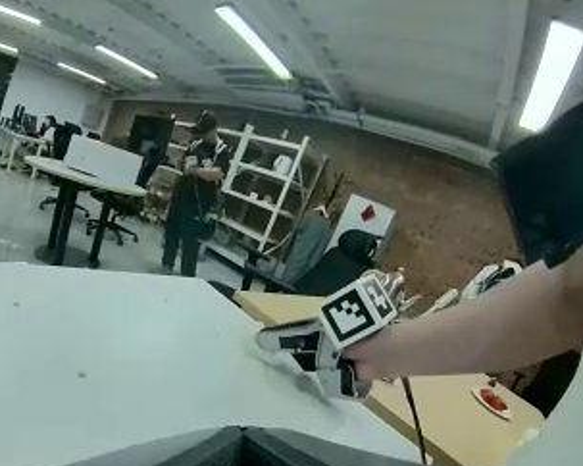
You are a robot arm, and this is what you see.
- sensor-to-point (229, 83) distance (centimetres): 423
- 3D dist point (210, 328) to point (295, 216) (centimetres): 365
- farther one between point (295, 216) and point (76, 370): point (295, 216)
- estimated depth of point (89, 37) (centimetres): 383
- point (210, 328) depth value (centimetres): 46
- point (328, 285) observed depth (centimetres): 154
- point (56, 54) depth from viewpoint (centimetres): 420
